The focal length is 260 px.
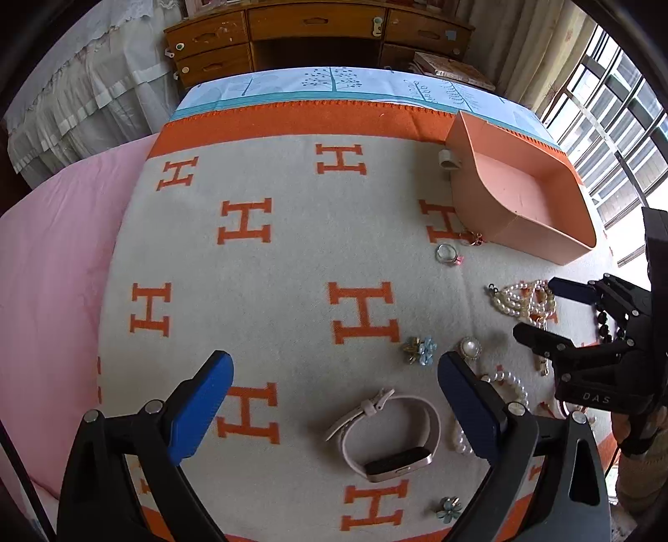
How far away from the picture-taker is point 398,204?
20.9 centimetres

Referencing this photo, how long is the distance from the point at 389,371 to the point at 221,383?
0.361 ft

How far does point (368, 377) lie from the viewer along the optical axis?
0.534 ft

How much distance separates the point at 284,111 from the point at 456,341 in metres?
0.30

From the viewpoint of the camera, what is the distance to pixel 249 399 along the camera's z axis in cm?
15.5

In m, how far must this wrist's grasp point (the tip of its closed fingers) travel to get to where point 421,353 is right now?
0.06

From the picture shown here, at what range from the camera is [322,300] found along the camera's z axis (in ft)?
0.59

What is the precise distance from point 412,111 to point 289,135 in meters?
0.16

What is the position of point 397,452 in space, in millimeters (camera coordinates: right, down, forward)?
(45, 117, 145)

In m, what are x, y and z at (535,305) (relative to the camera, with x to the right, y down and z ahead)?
(0.187, 0.021, 0.181)

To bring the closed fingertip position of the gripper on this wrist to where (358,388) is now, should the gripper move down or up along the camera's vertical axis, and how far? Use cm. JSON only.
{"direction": "down", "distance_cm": 3.6}

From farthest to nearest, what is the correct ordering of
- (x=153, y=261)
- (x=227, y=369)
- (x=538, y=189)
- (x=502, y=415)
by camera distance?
(x=538, y=189) > (x=153, y=261) > (x=227, y=369) > (x=502, y=415)

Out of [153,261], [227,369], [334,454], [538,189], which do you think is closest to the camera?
[227,369]

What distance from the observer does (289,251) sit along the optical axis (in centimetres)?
19.1

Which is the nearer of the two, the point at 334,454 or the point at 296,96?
the point at 334,454

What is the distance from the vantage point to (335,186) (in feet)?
0.70

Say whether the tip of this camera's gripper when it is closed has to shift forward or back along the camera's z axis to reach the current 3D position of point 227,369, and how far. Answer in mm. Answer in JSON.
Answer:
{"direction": "back", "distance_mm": 23}

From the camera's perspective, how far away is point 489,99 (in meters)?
0.31

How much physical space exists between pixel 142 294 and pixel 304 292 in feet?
0.47

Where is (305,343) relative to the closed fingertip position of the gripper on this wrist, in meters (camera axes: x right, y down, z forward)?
(-0.018, 0.006, 0.039)

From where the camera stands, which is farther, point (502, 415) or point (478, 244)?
point (478, 244)

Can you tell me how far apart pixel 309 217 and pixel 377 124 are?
5.93 inches

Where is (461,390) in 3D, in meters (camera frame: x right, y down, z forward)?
(0.052, 0.043, 0.087)

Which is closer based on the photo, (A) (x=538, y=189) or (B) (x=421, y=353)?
(B) (x=421, y=353)

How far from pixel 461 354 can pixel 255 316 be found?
0.496ft

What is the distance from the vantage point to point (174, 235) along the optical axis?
0.20 metres

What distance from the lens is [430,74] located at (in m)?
0.55
